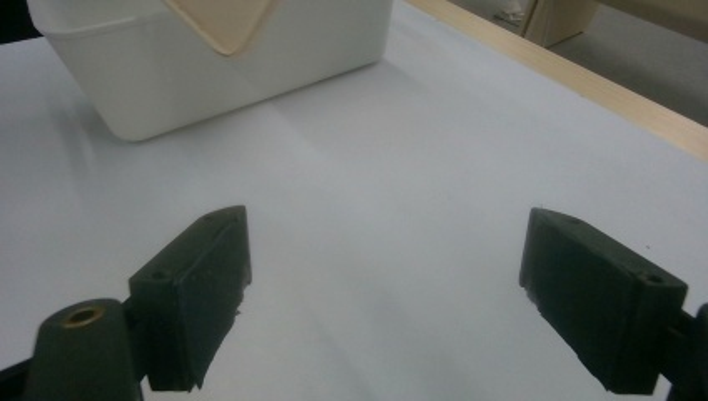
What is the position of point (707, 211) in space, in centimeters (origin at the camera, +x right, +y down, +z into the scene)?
(24.5, 0.8, 25.0)

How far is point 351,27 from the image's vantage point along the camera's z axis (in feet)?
1.052

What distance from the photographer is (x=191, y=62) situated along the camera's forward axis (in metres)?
0.262

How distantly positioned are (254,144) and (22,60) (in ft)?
0.882

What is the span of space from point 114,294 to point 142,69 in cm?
15.0

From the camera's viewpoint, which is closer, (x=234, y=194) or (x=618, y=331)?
(x=618, y=331)

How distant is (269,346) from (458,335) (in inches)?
4.00

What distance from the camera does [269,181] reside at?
264mm

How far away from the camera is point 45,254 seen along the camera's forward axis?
0.221m

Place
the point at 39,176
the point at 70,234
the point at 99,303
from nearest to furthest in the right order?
the point at 99,303 < the point at 70,234 < the point at 39,176

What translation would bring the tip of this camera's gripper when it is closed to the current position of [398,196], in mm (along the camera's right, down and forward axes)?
(23, -9, 147)

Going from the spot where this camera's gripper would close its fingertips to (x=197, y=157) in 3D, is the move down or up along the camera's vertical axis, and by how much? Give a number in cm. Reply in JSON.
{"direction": "up", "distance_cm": 3.9}

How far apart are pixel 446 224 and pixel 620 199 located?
0.131m

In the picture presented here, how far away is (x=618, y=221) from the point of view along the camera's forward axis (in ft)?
0.809

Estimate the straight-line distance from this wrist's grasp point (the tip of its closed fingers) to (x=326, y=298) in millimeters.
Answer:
111

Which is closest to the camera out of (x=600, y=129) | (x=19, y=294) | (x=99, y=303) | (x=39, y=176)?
(x=99, y=303)

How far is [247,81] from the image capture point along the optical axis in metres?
0.298

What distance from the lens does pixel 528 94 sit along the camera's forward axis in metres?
0.342

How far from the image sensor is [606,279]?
70mm

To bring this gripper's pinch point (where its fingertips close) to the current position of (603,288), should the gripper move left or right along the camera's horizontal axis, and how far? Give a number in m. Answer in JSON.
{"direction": "right", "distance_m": 0.040}

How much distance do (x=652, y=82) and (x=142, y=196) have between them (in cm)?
207.3

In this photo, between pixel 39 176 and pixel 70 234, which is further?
pixel 39 176

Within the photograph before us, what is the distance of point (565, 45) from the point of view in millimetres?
1826

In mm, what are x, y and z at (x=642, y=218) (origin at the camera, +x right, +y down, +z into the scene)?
(198, 12, 247)

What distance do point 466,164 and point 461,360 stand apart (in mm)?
148

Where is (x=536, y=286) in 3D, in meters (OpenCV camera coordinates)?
(0.046, 0.022, 0.091)
